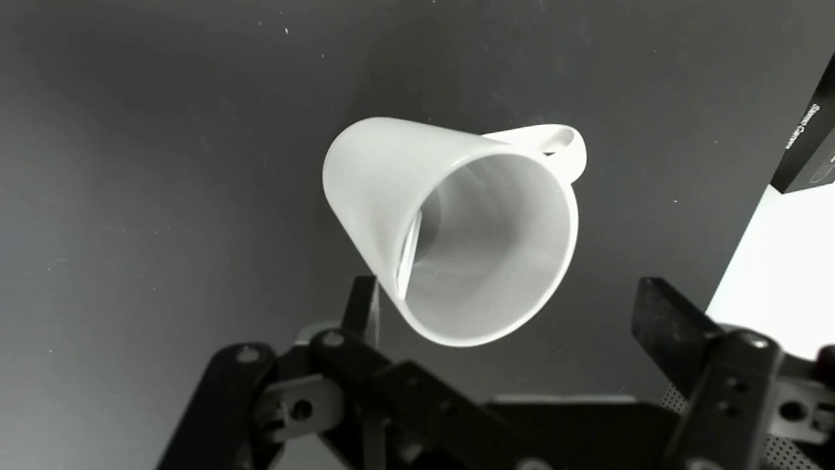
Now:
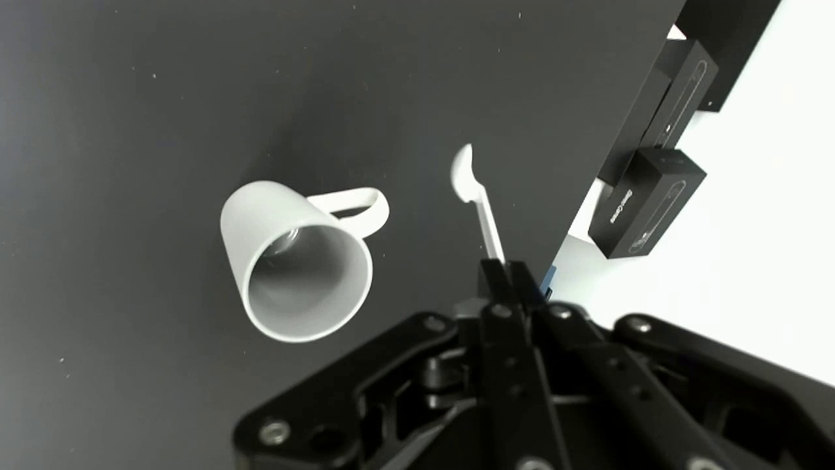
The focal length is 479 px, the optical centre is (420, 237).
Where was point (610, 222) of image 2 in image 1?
[788, 148]
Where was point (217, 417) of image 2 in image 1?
hidden
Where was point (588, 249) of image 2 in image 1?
hidden
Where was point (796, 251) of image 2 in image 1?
out of view
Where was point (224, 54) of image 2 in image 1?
out of view
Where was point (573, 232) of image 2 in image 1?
hidden
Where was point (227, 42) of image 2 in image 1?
out of view
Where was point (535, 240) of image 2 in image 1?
[739, 183]
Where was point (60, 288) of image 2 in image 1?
[214, 319]
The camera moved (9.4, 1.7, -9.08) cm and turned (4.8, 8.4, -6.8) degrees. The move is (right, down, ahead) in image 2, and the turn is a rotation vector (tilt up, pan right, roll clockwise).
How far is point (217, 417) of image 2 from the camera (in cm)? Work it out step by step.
Match in image 1: hidden, so can't triangulate
Depth by eye ≈ 45.4 cm
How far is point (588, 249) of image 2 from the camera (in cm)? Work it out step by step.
Match in image 1: hidden, so can't triangulate
Depth by eye ≈ 105.1 cm
